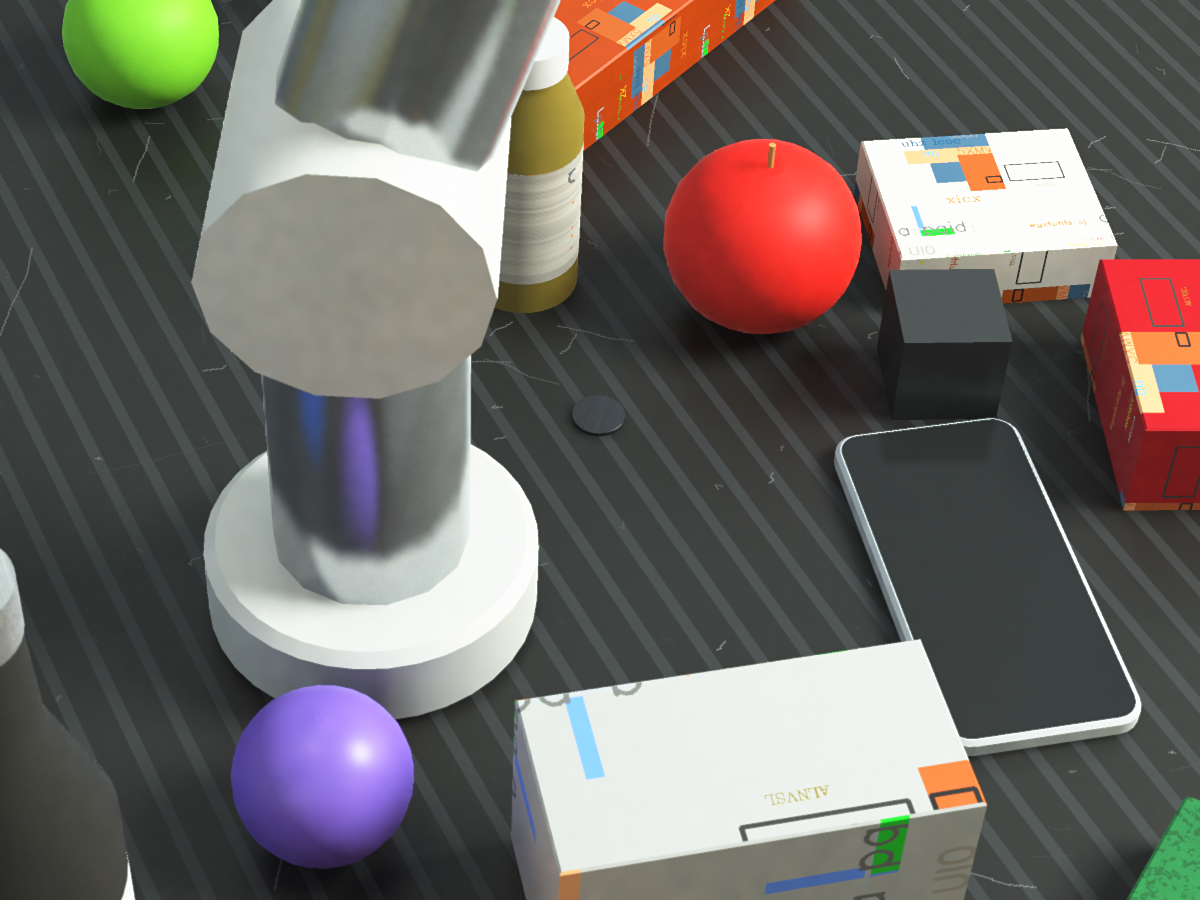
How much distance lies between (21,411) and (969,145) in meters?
0.388

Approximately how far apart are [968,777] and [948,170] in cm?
33.7

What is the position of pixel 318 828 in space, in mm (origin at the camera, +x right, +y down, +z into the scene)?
(-85, 114, 776)

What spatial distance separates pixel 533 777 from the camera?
2.474 ft

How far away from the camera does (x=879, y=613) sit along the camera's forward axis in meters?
0.895

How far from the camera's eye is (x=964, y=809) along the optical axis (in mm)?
751

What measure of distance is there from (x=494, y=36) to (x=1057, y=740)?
325 mm

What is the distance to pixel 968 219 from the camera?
1001 millimetres

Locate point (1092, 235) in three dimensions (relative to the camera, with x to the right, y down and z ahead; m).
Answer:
(0.191, -0.083, 0.997)

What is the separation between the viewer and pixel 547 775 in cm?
75.2

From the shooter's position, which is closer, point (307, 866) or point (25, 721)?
point (25, 721)

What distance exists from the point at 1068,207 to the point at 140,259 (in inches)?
14.37

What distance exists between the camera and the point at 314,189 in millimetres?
698

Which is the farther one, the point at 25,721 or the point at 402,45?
the point at 402,45

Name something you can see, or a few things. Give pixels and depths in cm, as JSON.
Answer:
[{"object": "block", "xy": [943, 344], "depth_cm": 93.5}]

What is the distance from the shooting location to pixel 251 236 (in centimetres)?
71.0

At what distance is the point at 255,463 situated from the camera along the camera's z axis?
885 mm

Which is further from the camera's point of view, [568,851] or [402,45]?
[568,851]
